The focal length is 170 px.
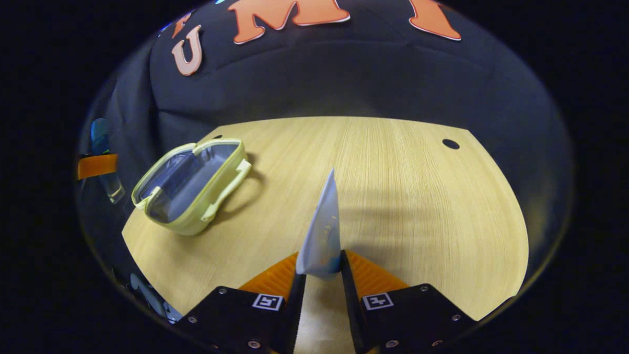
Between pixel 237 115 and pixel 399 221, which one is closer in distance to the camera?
pixel 399 221

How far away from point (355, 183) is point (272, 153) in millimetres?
248

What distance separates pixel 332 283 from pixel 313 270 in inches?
4.28

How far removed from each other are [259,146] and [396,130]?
0.407m

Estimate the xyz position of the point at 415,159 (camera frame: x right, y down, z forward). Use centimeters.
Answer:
(22.6, -4.5, 32.8)

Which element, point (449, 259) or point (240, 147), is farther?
point (240, 147)

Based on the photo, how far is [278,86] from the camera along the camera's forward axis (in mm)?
474

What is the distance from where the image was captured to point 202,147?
0.431m

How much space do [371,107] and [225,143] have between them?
45.6cm

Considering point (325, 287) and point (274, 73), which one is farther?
point (274, 73)

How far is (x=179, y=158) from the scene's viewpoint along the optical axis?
47.4 cm

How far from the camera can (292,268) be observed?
4.24 inches

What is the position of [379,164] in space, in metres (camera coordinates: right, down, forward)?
(0.137, -0.031, 0.338)

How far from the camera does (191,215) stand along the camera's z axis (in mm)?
235

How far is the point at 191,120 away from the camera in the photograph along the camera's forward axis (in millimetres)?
668

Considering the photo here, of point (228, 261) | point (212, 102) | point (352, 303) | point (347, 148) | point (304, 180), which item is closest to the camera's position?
point (352, 303)

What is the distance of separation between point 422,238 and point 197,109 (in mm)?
955

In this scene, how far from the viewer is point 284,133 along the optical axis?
1.706ft

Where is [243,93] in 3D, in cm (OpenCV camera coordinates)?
(-26.4, -35.2, 51.3)

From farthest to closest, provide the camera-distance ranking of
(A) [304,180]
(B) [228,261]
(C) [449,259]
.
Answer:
(A) [304,180]
(B) [228,261]
(C) [449,259]

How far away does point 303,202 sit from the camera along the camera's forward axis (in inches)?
11.75

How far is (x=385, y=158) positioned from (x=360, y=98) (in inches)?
10.01

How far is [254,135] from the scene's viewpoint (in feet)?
1.831
